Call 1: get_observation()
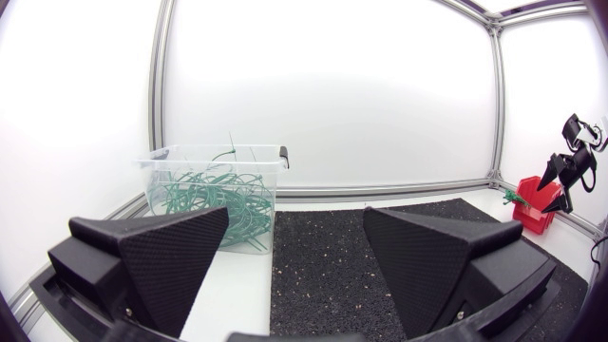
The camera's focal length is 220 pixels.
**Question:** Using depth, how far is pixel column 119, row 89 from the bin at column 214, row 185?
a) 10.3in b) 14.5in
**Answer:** b) 14.5in

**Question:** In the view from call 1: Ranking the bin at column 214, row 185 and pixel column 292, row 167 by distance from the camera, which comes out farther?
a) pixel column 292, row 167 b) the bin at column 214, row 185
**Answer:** a) pixel column 292, row 167

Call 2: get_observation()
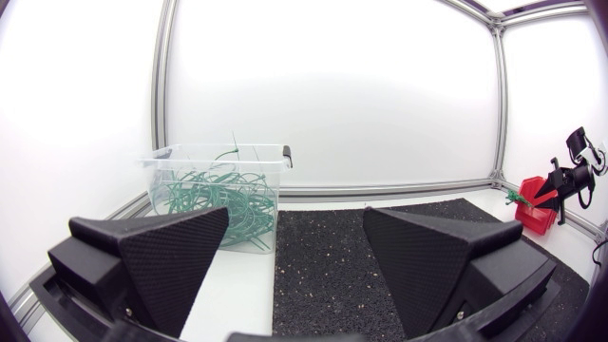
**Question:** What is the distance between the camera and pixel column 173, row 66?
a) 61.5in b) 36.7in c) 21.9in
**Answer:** c) 21.9in

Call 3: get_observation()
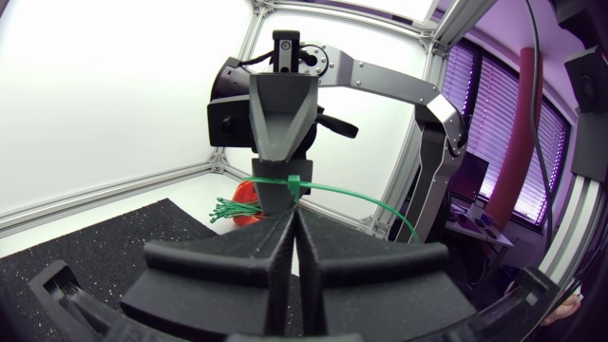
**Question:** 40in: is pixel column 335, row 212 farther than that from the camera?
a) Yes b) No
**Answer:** b) No

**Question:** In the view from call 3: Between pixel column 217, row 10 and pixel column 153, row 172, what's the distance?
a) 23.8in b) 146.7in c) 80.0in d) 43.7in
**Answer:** a) 23.8in

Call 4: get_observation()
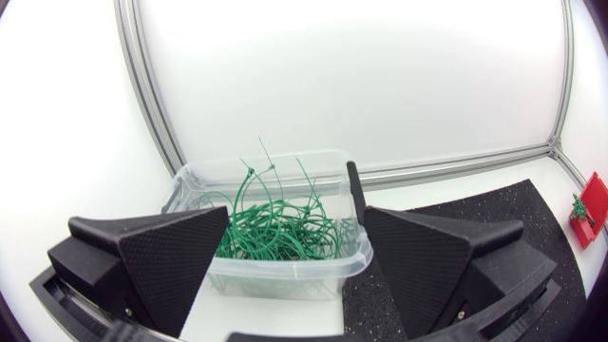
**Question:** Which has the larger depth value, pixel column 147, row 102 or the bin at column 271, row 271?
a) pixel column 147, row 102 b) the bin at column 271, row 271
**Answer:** a) pixel column 147, row 102

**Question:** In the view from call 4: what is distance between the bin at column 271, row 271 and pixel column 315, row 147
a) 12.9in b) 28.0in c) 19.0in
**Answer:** a) 12.9in

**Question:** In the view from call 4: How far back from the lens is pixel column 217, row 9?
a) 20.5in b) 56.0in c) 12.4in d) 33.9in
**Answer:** c) 12.4in

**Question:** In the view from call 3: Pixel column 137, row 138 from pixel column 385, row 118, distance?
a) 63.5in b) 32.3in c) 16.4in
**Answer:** b) 32.3in

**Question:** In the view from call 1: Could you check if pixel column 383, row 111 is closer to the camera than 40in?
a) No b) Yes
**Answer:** b) Yes

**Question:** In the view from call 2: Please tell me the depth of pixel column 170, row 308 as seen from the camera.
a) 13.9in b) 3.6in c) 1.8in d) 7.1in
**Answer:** c) 1.8in

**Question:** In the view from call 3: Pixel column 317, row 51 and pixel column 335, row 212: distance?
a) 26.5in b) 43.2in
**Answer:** a) 26.5in

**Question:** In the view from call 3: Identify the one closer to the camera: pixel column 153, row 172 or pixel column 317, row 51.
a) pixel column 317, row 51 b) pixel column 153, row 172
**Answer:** a) pixel column 317, row 51

